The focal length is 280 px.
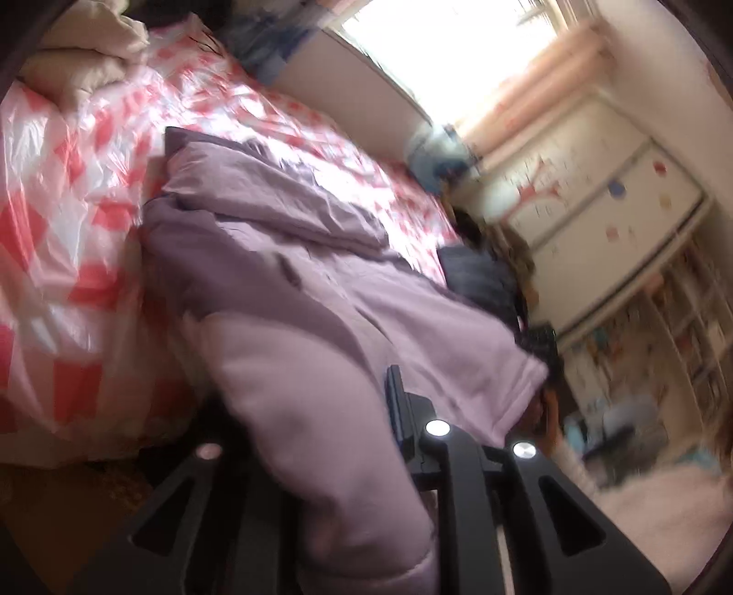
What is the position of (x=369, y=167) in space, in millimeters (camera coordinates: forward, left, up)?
(1132, -7, 607)

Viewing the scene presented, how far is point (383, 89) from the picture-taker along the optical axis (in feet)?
3.69

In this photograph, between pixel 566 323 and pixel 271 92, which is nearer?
pixel 271 92

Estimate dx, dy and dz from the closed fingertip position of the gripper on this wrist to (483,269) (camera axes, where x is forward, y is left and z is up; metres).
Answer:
(0.891, -0.446, 0.177)

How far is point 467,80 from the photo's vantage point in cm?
118.4

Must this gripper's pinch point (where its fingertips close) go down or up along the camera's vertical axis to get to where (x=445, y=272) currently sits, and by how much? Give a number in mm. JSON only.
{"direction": "up", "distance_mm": 161}

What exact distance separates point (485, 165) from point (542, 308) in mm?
1036

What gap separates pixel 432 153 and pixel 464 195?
608 mm

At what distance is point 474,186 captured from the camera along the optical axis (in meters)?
1.91

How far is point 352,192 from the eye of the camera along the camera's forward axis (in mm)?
915

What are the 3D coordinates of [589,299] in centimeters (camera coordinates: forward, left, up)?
(134.3, -135.5, 4.6)

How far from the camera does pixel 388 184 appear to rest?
3.815ft

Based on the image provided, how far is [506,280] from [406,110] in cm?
105.2

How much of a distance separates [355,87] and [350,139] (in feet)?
0.99

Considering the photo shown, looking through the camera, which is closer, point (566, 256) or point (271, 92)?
point (271, 92)

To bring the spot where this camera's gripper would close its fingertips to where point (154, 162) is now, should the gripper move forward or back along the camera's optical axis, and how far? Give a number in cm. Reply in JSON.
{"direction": "forward", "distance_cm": 19.7}

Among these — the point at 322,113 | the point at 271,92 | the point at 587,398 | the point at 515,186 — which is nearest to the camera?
the point at 271,92

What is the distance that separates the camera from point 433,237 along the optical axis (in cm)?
128.9

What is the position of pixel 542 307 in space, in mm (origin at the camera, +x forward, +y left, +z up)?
(1577, -1126, -4)

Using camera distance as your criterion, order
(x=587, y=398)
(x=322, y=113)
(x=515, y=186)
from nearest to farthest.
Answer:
1. (x=322, y=113)
2. (x=587, y=398)
3. (x=515, y=186)

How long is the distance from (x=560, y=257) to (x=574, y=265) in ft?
0.37

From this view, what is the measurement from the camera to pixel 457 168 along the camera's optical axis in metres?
1.60

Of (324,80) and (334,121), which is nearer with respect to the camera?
(324,80)

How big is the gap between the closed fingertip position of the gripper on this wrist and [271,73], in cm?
126.2

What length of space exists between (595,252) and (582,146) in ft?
2.68

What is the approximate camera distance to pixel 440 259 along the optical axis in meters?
1.08

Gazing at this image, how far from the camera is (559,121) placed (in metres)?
1.44
